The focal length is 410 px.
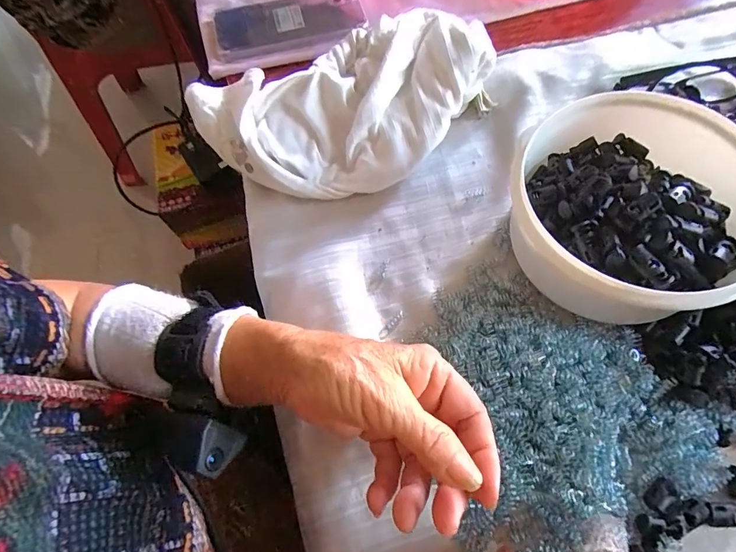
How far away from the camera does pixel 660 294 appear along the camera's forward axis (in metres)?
0.214

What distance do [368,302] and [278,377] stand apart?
115 mm

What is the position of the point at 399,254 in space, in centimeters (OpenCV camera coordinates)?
(2.8, -1.8, 33.7)

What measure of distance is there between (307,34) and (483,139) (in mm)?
254

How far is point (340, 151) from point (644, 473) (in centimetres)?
33.2

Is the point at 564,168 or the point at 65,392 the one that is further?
the point at 564,168

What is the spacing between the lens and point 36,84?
4.019 ft

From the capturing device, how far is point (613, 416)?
0.250 metres

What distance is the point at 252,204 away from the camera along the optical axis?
1.244ft

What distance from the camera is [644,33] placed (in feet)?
1.385

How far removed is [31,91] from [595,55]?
4.934 ft

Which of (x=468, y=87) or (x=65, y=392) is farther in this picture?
(x=468, y=87)

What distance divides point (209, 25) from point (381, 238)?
40.5cm

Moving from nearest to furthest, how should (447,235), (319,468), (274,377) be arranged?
(274,377)
(319,468)
(447,235)

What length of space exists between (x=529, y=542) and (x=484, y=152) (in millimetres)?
308

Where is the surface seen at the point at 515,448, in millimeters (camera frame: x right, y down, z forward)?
(94, 109, 252)

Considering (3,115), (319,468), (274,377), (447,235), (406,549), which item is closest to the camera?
(274,377)

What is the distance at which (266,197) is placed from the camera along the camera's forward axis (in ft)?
1.219

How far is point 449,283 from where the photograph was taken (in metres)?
0.320

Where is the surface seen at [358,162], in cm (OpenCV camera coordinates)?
(-0.7, -10.1, 36.0)

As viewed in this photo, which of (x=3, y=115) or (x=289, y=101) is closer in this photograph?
(x=289, y=101)

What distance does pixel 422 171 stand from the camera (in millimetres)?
372

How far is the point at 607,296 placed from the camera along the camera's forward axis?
240mm
